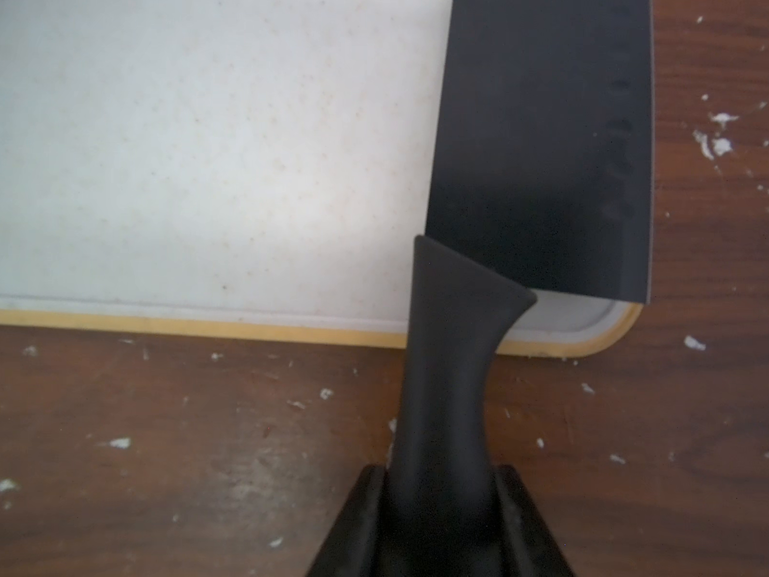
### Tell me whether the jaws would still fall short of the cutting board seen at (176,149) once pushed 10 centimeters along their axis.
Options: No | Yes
No

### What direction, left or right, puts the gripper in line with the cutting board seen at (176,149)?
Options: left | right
left

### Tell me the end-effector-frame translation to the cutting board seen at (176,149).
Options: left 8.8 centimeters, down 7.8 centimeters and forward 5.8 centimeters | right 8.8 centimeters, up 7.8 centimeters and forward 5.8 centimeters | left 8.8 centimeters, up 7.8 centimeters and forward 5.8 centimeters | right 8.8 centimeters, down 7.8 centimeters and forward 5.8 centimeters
left 8.8 centimeters, up 7.8 centimeters and forward 5.8 centimeters

